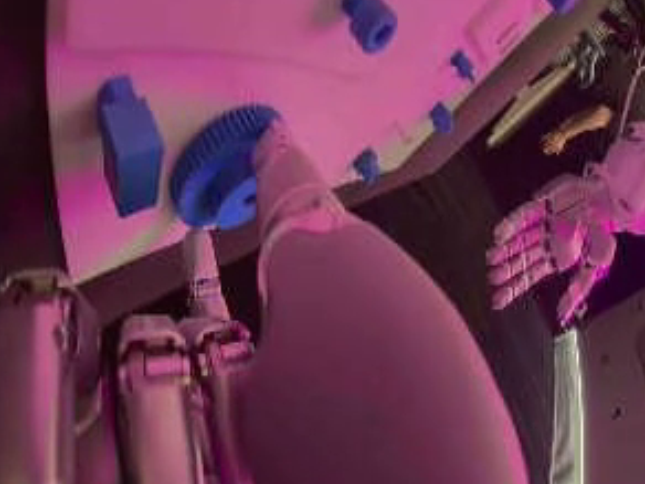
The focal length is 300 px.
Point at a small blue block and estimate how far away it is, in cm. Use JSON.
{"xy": [129, 142], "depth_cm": 6.1}
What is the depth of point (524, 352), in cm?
153.7
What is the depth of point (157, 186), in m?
0.076
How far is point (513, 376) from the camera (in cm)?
138.6
